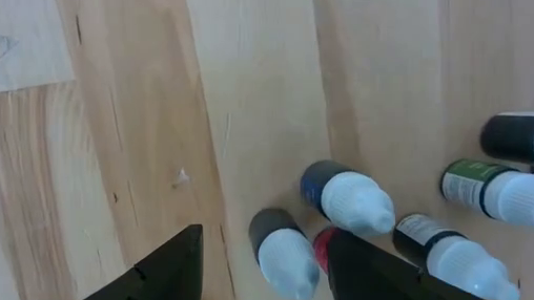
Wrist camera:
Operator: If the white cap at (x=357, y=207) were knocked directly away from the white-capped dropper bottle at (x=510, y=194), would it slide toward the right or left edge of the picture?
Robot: left
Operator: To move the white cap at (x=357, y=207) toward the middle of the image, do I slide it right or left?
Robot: left
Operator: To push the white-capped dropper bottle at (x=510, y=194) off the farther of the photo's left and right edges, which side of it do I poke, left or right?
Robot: right
